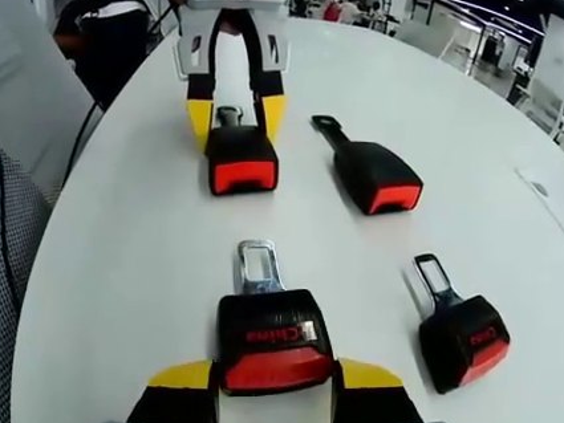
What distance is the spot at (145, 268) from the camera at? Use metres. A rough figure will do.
0.16 m
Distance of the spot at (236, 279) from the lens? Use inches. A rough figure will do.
6 in
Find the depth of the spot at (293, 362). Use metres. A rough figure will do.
0.10 m
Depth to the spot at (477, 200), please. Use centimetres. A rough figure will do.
26 cm
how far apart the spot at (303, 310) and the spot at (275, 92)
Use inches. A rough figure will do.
7 in
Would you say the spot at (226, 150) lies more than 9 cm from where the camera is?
Yes
